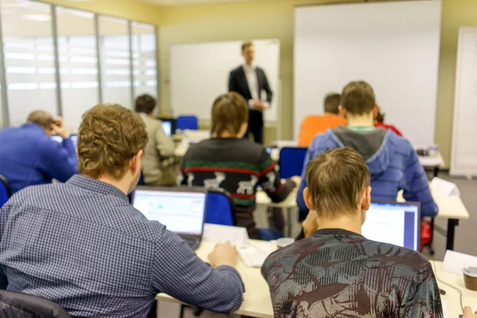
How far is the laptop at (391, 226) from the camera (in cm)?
178.7
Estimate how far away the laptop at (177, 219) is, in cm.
209.0
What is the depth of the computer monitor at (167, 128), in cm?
558.2
